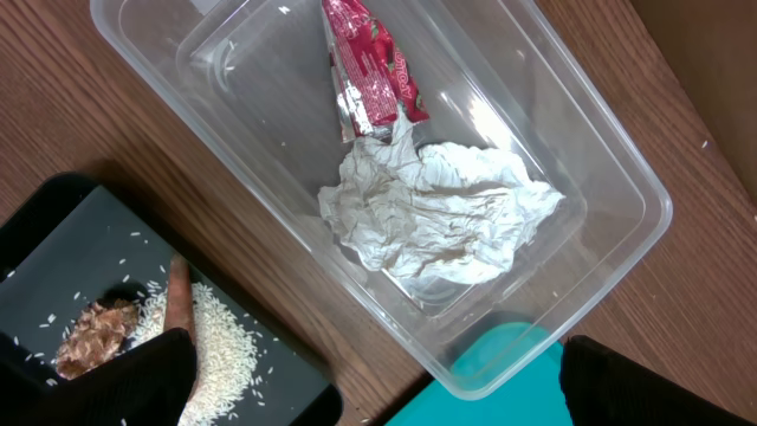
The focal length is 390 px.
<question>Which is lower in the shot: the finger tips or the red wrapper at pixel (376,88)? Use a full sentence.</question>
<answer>The finger tips are lower in the shot.</answer>
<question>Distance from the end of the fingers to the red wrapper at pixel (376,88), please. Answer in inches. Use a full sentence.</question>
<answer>Measured from the fingertips, the red wrapper at pixel (376,88) is 8.5 in away.</answer>
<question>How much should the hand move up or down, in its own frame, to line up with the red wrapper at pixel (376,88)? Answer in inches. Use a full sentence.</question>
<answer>The TCP, moving up or down in the gripper frame to center on the red wrapper at pixel (376,88), needs to go 1.3 in up.</answer>
